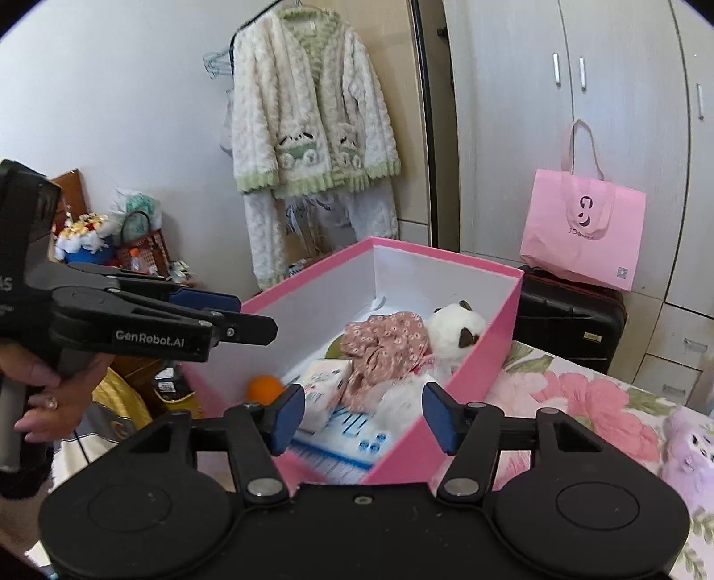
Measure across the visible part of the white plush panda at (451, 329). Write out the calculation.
True size ≈ 6.0 cm
Edges: (432, 357), (467, 309)
Apparent size = sqrt((467 - 432)^2 + (357 - 309)^2) = 59 px
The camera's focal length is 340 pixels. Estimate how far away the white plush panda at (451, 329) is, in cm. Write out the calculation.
Depth = focal length * true size / apparent size = 340 * 6.0 / 59 = 34.6 cm
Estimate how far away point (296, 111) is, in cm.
82.4
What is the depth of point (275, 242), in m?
1.011
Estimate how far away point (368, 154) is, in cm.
101.3
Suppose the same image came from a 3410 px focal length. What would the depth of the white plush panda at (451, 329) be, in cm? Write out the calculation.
Depth = focal length * true size / apparent size = 3410 * 6.0 / 59 = 346.8 cm
